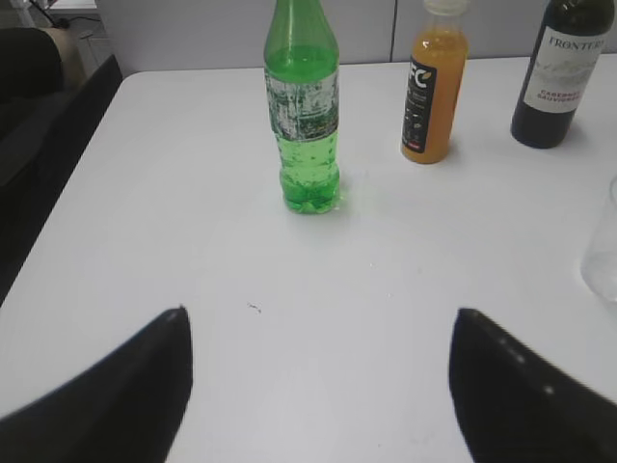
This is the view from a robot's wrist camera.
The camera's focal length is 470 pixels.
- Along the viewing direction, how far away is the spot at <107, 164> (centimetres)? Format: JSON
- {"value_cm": 51.0}
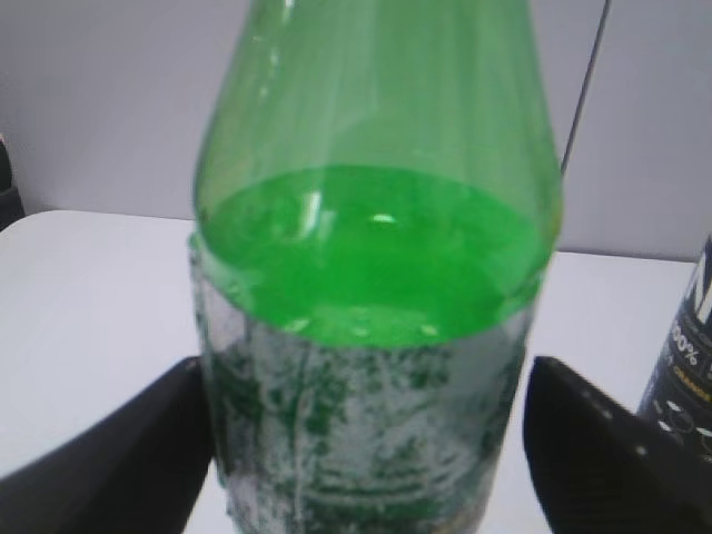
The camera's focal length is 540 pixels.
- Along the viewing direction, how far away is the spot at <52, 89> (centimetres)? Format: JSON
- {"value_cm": 37.6}
